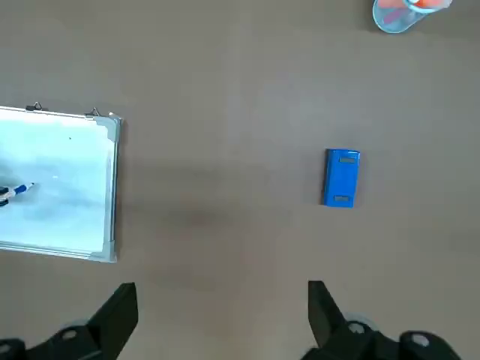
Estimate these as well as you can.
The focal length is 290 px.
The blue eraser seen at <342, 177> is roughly 6 cm across.
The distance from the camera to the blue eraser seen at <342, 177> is 54 cm.
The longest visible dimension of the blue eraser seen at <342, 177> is 11 cm.
